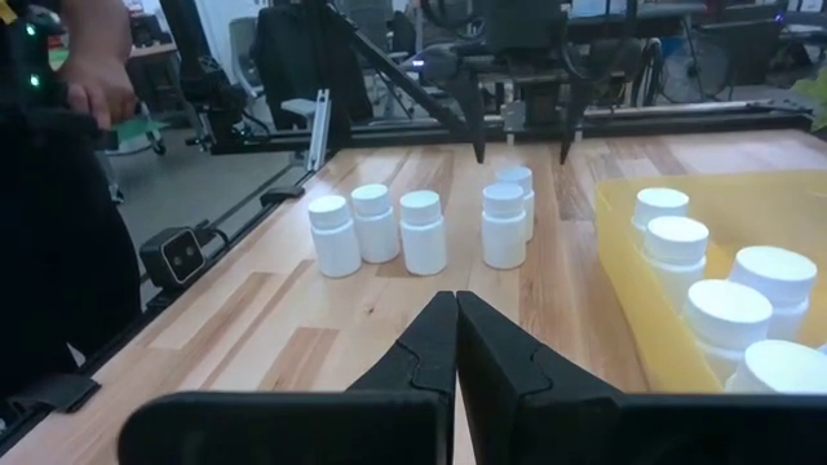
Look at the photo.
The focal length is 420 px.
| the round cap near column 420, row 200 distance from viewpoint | 36.5 centimetres. |
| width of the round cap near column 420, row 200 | 3.4 centimetres. |
